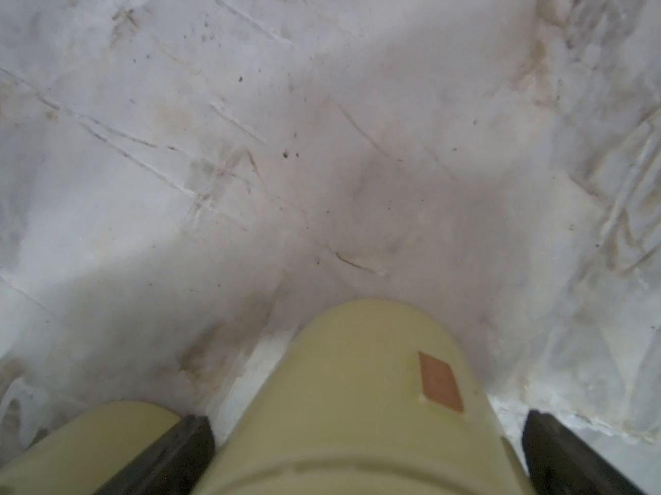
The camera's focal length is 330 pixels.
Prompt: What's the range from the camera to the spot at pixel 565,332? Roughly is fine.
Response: Looks like 5 in.

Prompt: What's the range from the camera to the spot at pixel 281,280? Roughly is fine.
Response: Looks like 5 in.

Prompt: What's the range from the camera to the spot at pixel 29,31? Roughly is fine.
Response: Looks like 5 in.

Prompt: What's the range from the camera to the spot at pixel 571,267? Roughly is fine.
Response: Looks like 5 in.

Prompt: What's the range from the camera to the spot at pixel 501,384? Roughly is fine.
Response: Looks like 5 in.

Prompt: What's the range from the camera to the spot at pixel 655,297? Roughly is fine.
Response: Looks like 4 in.

